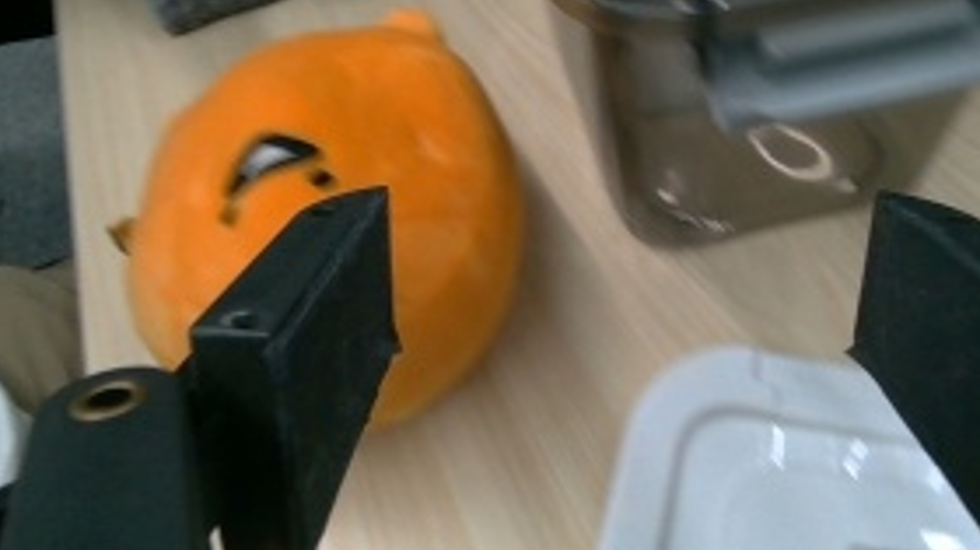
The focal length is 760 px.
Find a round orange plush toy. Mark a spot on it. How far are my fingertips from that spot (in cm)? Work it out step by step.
Where the fingertips would meet: pixel (612, 226), depth ~ 11.2 cm
Round orange plush toy: pixel (348, 110), depth ~ 21.6 cm
Ahead = object depth - fingertip depth = 21.6 - 11.2 = 10.4 cm
Right of the fingertips ~ -6.7 cm
Down from the fingertips ~ -2.7 cm
Distance = sqrt(ahead**2 + right**2 + down**2) = sqrt(10.4**2 + (-6.7)**2 + (-2.7)**2) = 12.7 cm
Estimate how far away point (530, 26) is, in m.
0.397
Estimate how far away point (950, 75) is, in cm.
19.1
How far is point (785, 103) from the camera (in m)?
0.188
